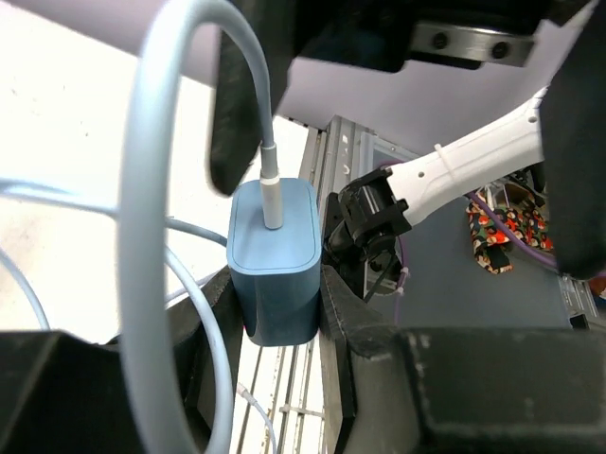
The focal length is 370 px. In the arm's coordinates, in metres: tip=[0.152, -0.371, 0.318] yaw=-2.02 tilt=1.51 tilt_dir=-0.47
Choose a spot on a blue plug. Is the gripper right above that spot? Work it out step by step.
Blue plug: at (275, 264)
Going straight down, the gripper lands at: (282, 272)
Gap right in the image ≈ -0.015 m
Gap up in the image ≈ -0.022 m (measured parallel to the ground, though from here the point appears above the landing spot)
Image right, in the arm's axes = (cos(yaw), sin(yaw)) = (cos(-2.02), sin(-2.02)) = (-0.434, -0.901)
Image up, in the arm's axes = (-sin(yaw), cos(yaw)) = (0.901, -0.434)
Move = gap right * image right + gap up * image up = -0.015 * (-0.434, -0.901) + (-0.022) * (0.901, -0.434) = (-0.013, 0.023) m
Goal = tip + move = (0.152, -0.371) + (-0.013, 0.023) = (0.139, -0.348) m
Distance to move = sqrt((-0.013)^2 + 0.023^2) = 0.026 m
Lined up (within 0.02 m)? 0.026 >= 0.02, so no
